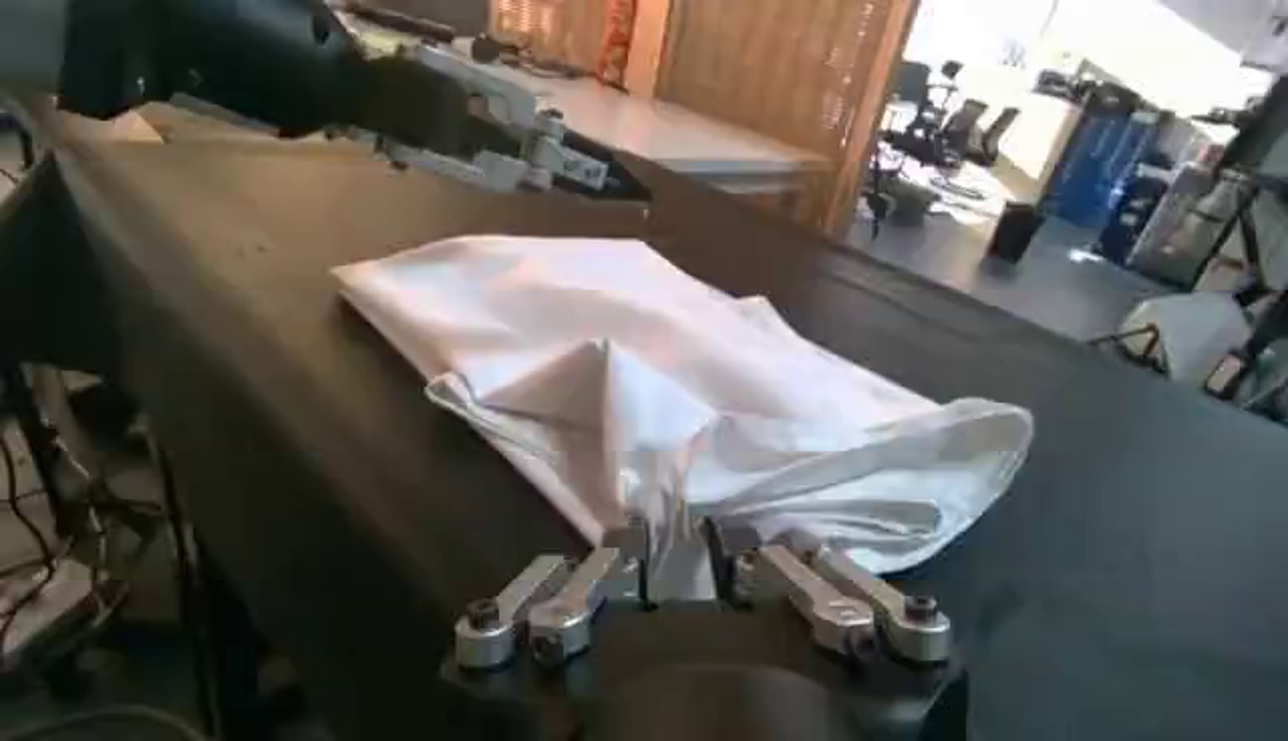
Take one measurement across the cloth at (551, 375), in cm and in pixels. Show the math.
Physical span: about 29.8 cm
Opposite edges: (340, 282), (943, 547)
Apparent span = sqrt((943 - 340)^2 + (547 - 282)^2) = 659 px
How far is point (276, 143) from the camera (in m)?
0.57
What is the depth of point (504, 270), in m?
0.35
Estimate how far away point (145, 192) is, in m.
0.42
